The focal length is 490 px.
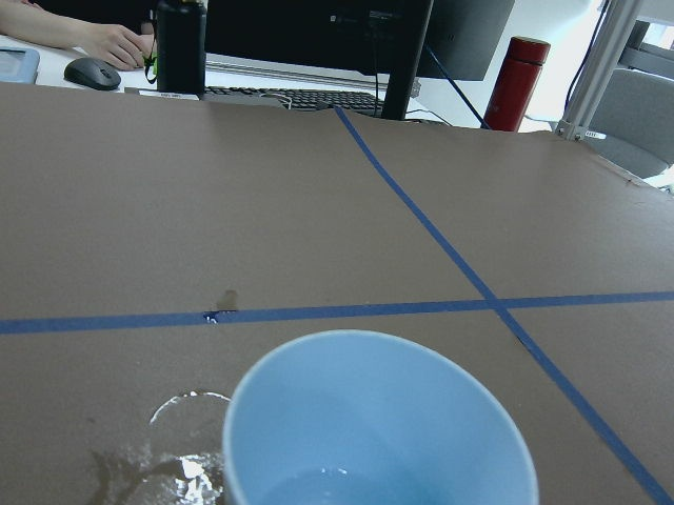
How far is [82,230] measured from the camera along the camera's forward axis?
31.6 cm

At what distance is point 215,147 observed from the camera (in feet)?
1.560

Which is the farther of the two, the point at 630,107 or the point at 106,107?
the point at 630,107

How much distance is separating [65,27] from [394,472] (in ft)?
3.985

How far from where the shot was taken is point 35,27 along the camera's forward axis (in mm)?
1052

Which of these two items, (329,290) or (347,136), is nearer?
(329,290)

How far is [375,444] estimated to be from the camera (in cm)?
16.5

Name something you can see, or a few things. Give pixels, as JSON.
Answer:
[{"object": "little water", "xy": [315, 486]}]

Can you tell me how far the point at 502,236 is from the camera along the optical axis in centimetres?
42.8

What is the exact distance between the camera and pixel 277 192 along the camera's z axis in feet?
1.371

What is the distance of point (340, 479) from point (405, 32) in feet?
2.131

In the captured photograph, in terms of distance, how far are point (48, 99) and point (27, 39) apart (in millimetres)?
744

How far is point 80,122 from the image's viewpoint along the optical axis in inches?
18.37

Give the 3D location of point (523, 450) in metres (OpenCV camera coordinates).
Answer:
(0.047, 0.051, 0.123)

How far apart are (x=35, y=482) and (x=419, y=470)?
13.9 cm

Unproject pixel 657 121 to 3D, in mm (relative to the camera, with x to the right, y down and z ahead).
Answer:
(1130, -456, 1707)

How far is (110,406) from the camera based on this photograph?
20.9 cm

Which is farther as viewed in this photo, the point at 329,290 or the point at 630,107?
the point at 630,107
